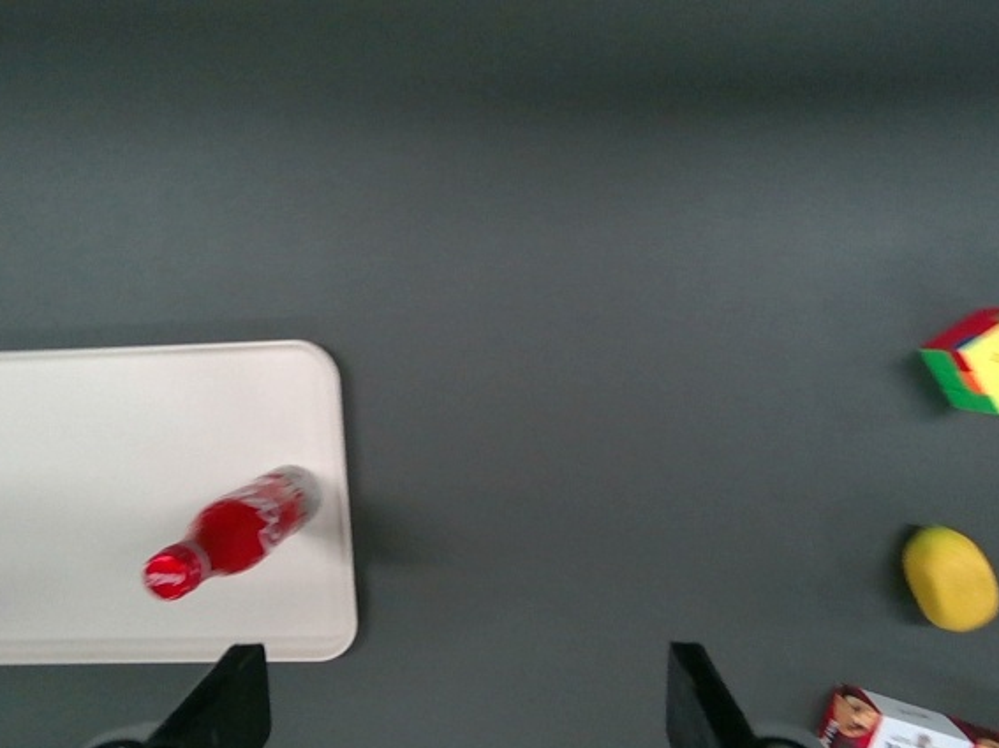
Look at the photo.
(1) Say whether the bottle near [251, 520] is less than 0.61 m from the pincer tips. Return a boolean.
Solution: True
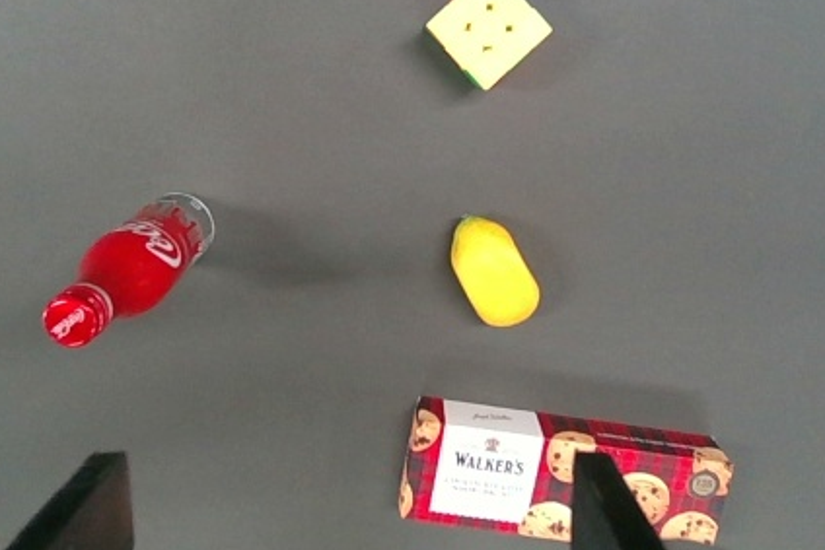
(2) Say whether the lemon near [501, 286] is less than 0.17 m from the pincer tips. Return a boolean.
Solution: False
